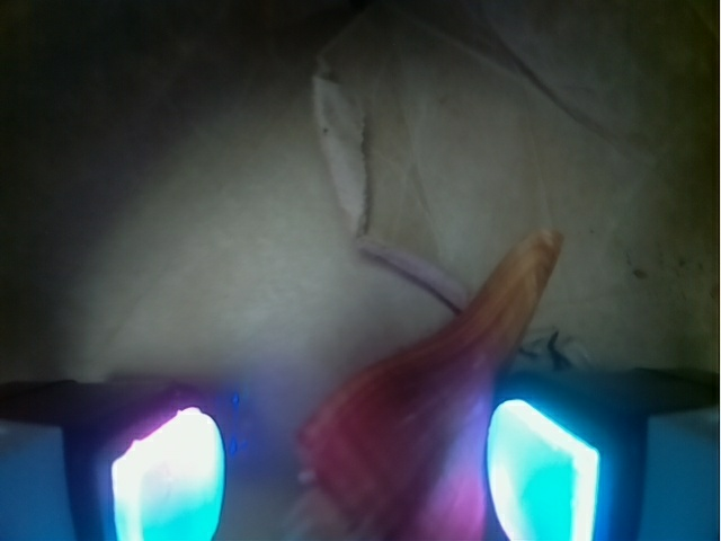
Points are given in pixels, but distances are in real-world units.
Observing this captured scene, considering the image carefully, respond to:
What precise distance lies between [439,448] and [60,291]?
0.272 feet

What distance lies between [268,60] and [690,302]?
107mm

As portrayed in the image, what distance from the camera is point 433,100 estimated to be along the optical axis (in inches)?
3.10

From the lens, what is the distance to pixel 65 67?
64 millimetres

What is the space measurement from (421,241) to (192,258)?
0.157 ft

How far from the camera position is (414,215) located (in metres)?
0.077

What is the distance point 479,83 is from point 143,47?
69mm

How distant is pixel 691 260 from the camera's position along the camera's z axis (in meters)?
0.079

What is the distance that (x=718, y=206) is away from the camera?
7.8cm

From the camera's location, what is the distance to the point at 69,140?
6.8 cm

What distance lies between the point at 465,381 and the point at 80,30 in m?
0.099

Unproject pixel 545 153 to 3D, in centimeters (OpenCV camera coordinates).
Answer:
(4.5, -2.7, 8.0)

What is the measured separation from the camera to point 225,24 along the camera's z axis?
2.86 inches

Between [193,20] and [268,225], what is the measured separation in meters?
0.043

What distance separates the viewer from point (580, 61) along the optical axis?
74 millimetres

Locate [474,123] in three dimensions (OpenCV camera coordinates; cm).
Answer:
(2.9, -3.3, 7.9)

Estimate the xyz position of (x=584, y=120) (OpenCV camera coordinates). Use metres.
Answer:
(0.054, -0.035, 0.079)

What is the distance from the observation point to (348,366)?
0.076 meters
